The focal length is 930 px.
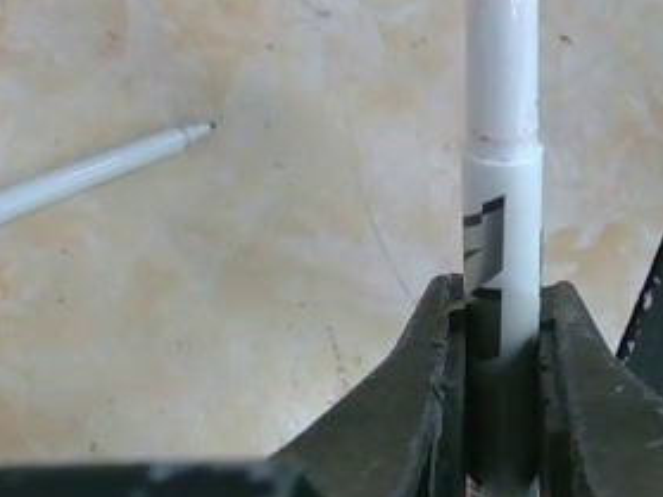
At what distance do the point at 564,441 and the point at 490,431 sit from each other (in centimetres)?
3.6

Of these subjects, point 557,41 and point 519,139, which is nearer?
point 519,139

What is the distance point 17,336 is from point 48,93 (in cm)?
8.5

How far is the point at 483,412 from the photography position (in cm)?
12.1

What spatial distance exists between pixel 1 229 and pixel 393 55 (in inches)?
6.49

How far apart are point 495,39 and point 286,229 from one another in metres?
0.26

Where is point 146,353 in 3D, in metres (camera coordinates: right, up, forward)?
(-0.059, -0.034, 0.322)

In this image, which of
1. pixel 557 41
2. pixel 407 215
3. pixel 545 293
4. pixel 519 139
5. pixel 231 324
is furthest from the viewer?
pixel 557 41

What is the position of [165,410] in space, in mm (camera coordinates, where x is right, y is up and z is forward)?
(-52, -52, 317)

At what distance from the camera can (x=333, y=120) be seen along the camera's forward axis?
371mm

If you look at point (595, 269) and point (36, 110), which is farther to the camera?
point (595, 269)

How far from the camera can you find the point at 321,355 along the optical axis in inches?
13.35

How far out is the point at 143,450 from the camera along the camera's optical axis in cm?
31.2

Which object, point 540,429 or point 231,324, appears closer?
point 540,429

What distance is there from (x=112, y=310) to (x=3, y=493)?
0.951 ft

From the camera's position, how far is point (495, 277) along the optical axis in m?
0.11

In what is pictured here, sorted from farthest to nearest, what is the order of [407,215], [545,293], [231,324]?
1. [407,215]
2. [231,324]
3. [545,293]

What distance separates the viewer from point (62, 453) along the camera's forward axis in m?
0.30

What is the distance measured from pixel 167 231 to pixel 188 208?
1.2cm

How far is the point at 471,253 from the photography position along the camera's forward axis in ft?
0.37

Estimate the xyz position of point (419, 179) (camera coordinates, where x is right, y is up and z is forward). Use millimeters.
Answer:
(36, 28, 374)

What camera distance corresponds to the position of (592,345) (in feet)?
0.36

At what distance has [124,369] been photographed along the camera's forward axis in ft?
1.04
